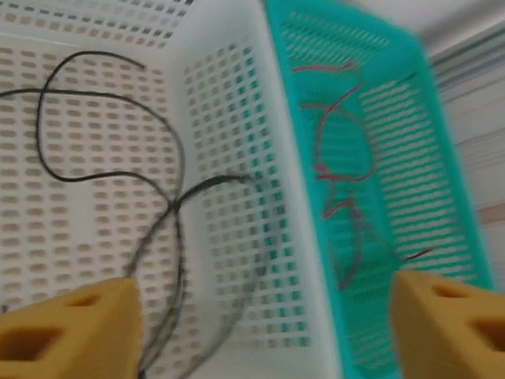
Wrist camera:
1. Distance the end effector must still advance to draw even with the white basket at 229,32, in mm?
313 mm
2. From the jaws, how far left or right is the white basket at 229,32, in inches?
left 1.1 in
